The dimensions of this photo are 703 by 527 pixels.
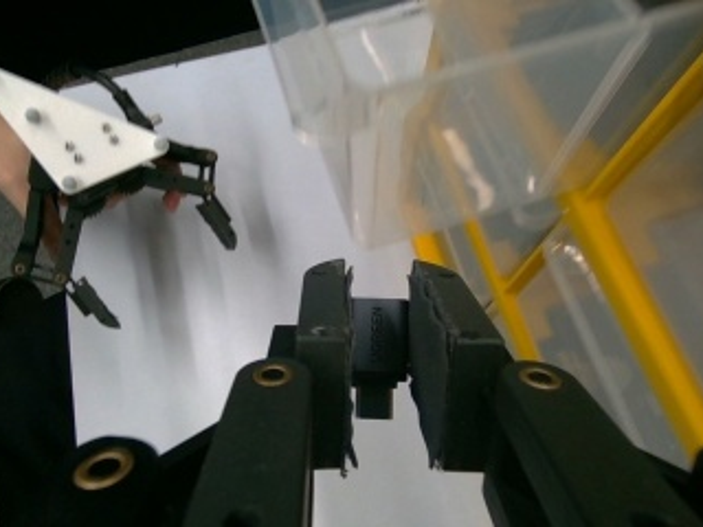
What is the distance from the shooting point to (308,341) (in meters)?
0.074

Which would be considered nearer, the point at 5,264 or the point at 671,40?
the point at 671,40

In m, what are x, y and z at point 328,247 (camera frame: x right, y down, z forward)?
(-0.020, -0.014, 0.410)

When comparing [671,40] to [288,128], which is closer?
[671,40]

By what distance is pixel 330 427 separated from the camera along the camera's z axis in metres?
0.076

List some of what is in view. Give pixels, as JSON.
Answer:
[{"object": "small black block", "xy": [376, 356]}]

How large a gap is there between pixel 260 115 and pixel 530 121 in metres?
0.379

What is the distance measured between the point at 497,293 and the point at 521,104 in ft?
0.534

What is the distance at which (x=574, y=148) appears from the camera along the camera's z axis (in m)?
0.145

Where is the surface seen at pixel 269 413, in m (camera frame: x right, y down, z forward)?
(-0.010, 0.019, 0.060)

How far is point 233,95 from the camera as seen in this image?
18.65 inches

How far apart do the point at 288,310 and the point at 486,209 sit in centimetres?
24.4

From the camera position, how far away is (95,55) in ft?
3.966

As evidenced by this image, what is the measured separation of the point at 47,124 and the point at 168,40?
117.4 centimetres

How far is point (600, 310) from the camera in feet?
0.585

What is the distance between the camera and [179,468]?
60 mm

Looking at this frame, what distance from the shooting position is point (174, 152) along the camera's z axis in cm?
32.4

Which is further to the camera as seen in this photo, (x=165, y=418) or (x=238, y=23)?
(x=238, y=23)
